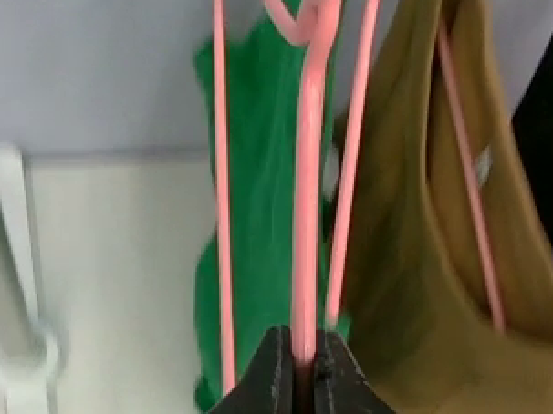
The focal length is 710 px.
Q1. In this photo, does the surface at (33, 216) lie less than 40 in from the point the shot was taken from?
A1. Yes.

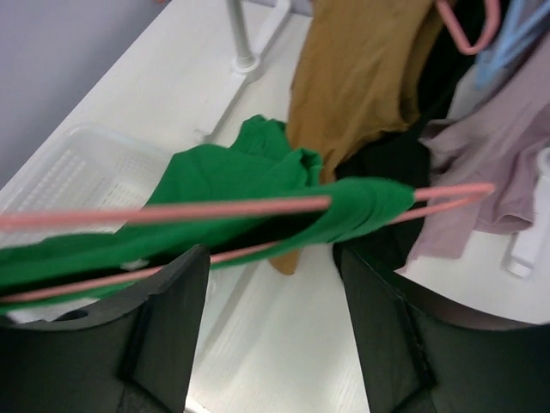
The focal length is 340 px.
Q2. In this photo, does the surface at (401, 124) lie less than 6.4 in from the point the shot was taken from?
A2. No.

